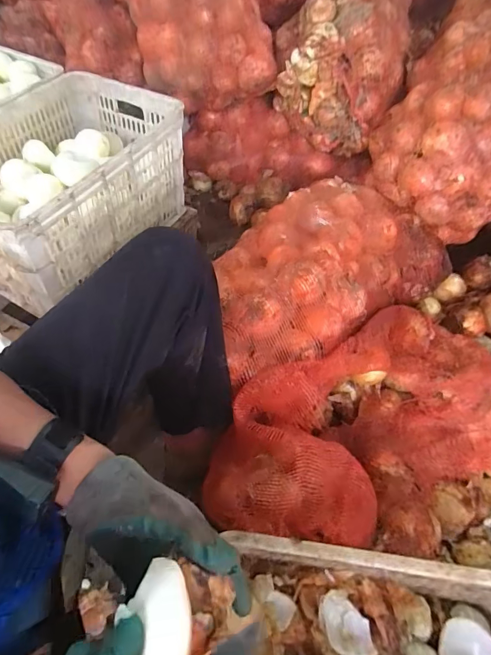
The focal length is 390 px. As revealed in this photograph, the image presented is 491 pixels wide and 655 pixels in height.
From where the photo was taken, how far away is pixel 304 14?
98.4cm

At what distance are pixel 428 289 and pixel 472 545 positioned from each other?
0.537 m

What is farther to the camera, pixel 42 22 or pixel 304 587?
pixel 42 22

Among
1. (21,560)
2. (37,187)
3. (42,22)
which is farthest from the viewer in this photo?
(42,22)

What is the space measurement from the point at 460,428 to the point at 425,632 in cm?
34.2

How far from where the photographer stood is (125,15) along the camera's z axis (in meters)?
0.949

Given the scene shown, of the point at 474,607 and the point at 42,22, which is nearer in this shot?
the point at 474,607

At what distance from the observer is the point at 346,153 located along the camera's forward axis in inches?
45.45

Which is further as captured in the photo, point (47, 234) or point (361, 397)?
point (361, 397)

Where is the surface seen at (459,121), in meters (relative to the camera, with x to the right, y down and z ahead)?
(0.451, -0.443, 0.878)

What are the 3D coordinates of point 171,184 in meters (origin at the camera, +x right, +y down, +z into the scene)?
(-0.185, -0.349, 0.915)

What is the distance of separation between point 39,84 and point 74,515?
0.894 m

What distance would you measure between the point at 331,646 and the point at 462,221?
921 mm

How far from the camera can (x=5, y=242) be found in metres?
0.610

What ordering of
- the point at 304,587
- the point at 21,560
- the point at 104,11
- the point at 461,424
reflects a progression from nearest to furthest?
the point at 21,560 < the point at 304,587 < the point at 461,424 < the point at 104,11

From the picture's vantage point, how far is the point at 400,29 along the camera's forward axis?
999 millimetres

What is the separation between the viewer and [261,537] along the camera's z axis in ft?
1.677

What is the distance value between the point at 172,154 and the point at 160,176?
5.4 cm

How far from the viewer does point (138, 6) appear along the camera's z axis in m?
0.917

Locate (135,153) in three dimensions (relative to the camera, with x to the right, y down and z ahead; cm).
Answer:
(-22.1, -34.5, 73.3)

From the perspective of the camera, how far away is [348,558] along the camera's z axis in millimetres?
515

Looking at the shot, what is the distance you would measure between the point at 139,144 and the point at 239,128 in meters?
0.541

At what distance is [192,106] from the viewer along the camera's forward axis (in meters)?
1.096
